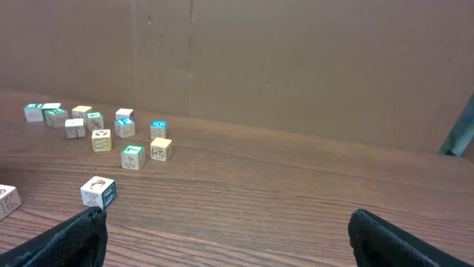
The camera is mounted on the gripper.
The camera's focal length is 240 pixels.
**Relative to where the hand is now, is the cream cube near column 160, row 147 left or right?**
Should be left.

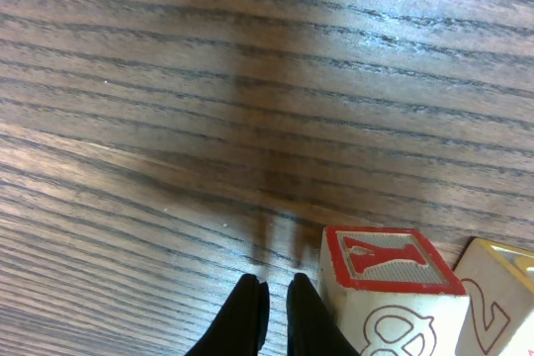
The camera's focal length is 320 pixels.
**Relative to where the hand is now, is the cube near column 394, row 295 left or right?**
Should be right.

